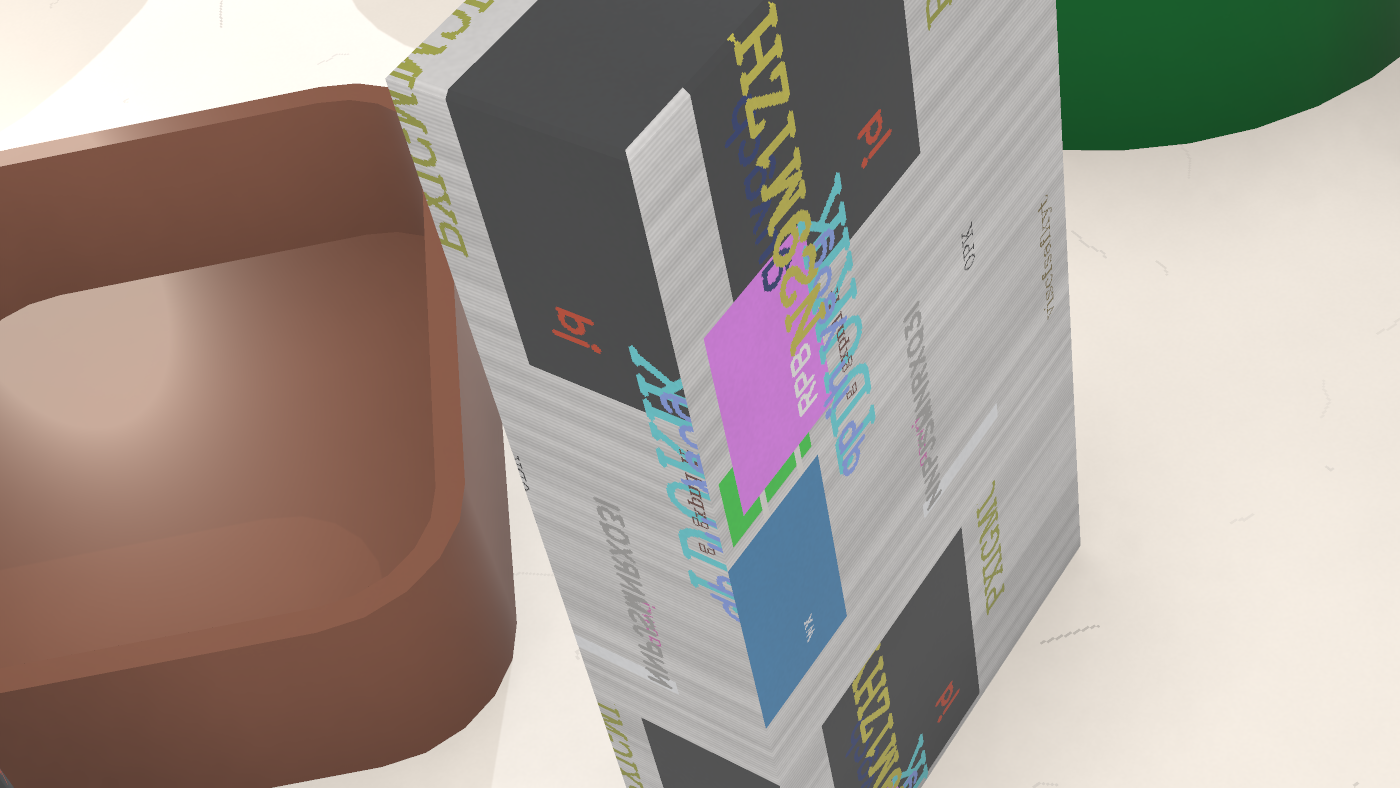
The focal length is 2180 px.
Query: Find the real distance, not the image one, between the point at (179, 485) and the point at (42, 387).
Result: 1.9 inches.
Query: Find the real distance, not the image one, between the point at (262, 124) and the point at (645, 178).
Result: 9.4 inches.
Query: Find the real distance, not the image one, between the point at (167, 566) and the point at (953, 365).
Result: 7.0 inches.
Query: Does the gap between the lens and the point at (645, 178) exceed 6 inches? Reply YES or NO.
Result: YES.
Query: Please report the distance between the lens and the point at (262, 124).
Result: 17.7 inches.
